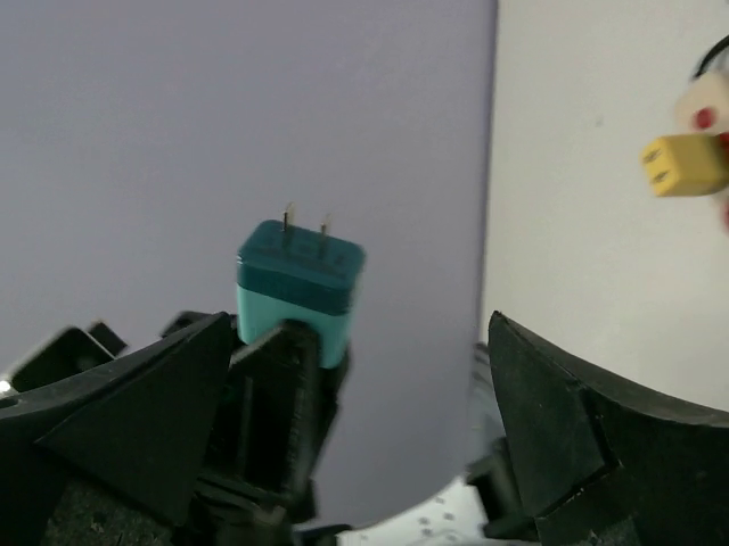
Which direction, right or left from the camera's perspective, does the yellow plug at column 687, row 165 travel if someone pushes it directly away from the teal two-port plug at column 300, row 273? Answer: Right
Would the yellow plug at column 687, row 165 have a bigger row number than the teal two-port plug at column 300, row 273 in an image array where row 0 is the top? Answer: No
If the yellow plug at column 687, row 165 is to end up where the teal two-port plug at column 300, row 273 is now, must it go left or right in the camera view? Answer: Left
